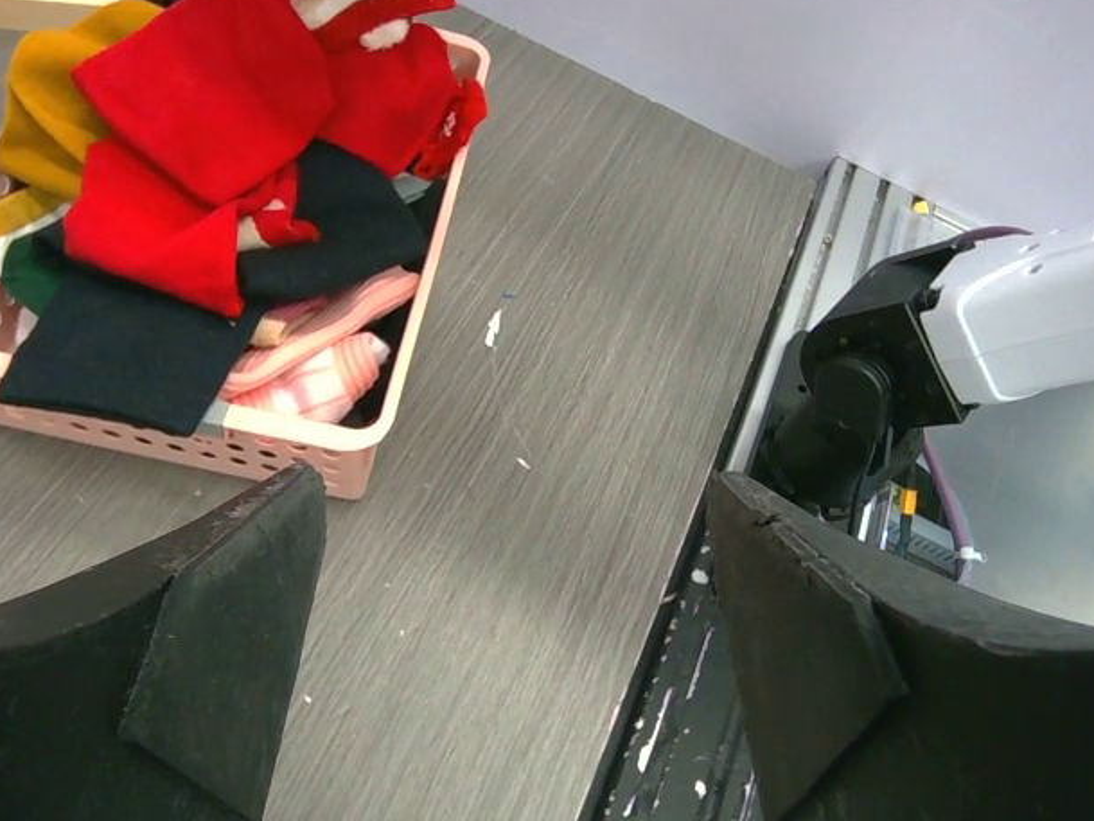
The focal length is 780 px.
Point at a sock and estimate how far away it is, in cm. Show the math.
Location: (207, 92)
Opposite edges: (133, 148), (310, 35)
Size in pixels = √((310 - 133)² + (148 - 35)²) = 210 px
True size ≈ 9.1 cm
Depth = focal length × true size / size in pixels = 780 × 9.1 / 210 = 33.8 cm
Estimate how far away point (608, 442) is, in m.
0.442
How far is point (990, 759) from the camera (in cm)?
6.0
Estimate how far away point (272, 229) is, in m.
0.333
